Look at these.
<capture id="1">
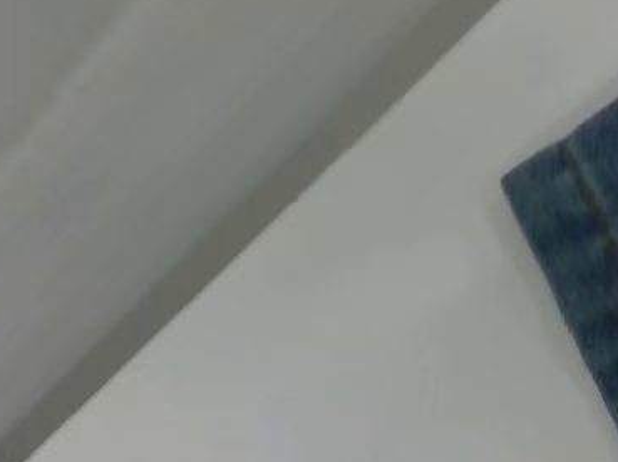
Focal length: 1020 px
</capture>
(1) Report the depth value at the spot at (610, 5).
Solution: 21.4 centimetres or so.
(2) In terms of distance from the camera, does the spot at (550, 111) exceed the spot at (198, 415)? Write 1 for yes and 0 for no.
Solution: 0
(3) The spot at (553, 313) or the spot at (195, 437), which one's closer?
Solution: The spot at (553, 313).
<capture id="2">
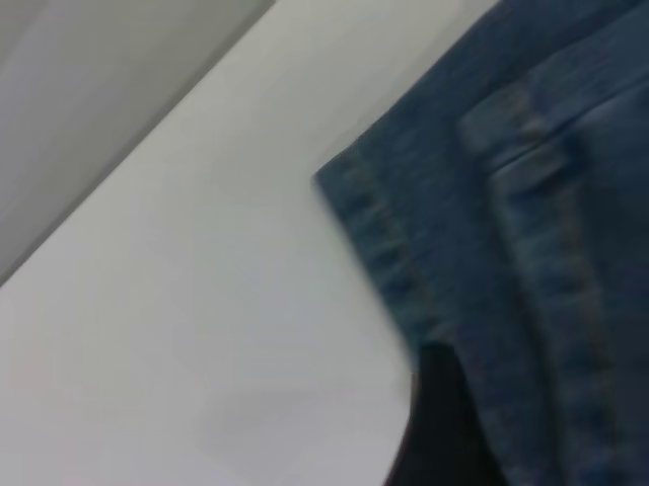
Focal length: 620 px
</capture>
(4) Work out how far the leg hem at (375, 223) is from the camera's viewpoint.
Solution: I'd say 20.3 centimetres.
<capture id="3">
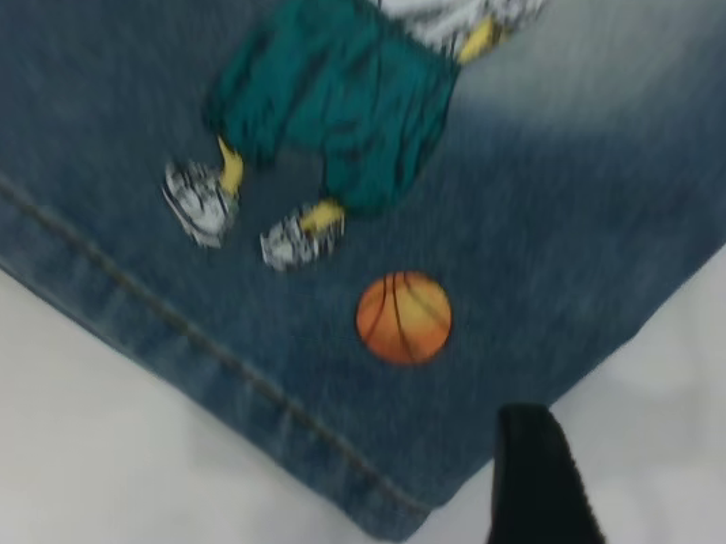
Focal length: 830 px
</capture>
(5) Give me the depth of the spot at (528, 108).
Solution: It's 24.0 centimetres away.
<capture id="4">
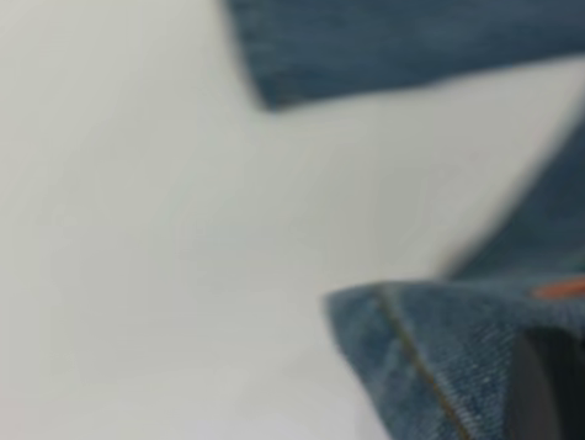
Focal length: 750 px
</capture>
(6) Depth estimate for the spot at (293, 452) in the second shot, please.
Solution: 22.4 centimetres from the camera.
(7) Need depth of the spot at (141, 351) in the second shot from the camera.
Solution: About 24.9 centimetres.
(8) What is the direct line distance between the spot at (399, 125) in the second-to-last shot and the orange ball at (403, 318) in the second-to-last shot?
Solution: About 5.6 centimetres, straight-line.
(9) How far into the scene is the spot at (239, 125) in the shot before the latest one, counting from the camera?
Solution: Approximately 23.6 centimetres.
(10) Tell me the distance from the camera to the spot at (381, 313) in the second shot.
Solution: Approximately 20.8 centimetres.
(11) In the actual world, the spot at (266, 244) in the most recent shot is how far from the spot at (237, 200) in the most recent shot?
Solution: My estimate is 2.4 centimetres.
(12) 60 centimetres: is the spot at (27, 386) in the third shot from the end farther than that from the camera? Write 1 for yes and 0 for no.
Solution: 0
